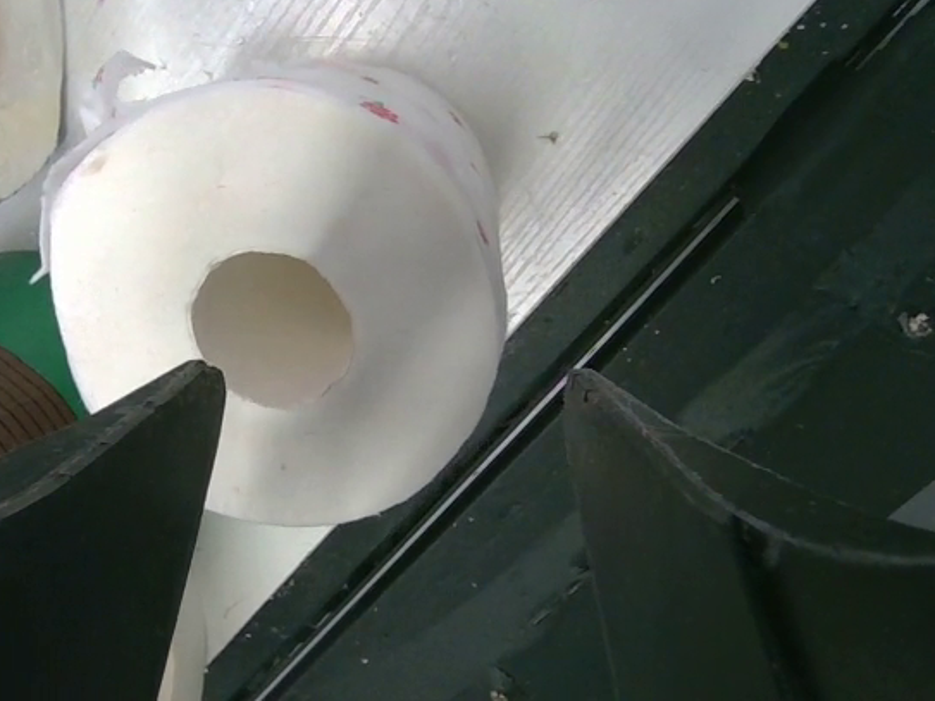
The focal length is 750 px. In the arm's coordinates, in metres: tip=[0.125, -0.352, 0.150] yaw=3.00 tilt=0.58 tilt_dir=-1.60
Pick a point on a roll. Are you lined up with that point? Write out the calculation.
Roll: pixel (274, 223)
Where the gripper would land: (397, 352)
Gap right in the picture: about -0.025 m
Gap up in the picture: about 0.029 m
Picture right, in the arm's axes = (cos(yaw), sin(yaw)) = (cos(3.00), sin(3.00)) = (-0.990, 0.141)
Picture up, in the arm's axes = (-sin(yaw), cos(yaw)) = (-0.141, -0.990)
Move = gap right * picture right + gap up * picture up = -0.025 * (-0.990, 0.141) + 0.029 * (-0.141, -0.990) = (0.021, -0.032) m
Goal = tip + move = (0.125, -0.352) + (0.021, -0.032) = (0.146, -0.384) m
Distance to move = sqrt(0.021^2 + (-0.032)^2) = 0.038 m
Lined up (within 0.02 m)? 0.038 >= 0.02, so no
